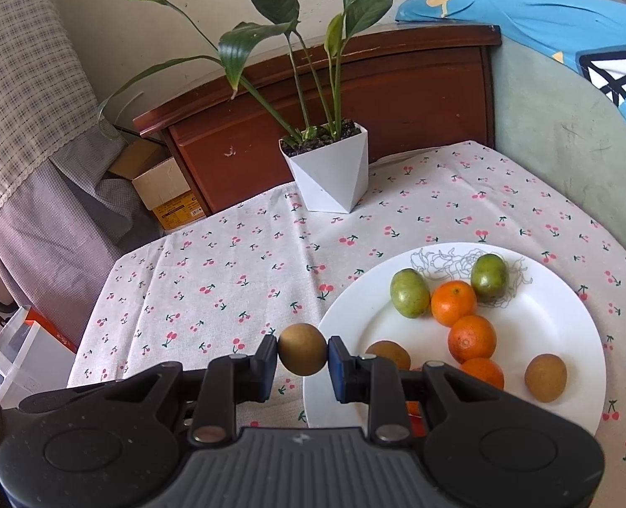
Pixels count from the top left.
Question: Compare the depth of the surface at x=87, y=175 and the surface at x=170, y=409. Which is farther?
Answer: the surface at x=87, y=175

Question: Please tell me the depth of the surface at x=324, y=420 as seen from the camera.
Answer: about 16.4 cm

Question: From the camera, how far is the surface at x=304, y=449?
Answer: about 5.0 cm

Question: I'm trying to figure out if the surface at x=351, y=68 or the surface at x=435, y=407 is closer to the camera. Which?
Answer: the surface at x=435, y=407

Question: In this picture, how far from the camera is the surface at x=384, y=287?
Answer: about 23.1 cm

Question: How far from the surface at x=304, y=449 is the surface at x=351, y=68?
Answer: about 37.9 cm

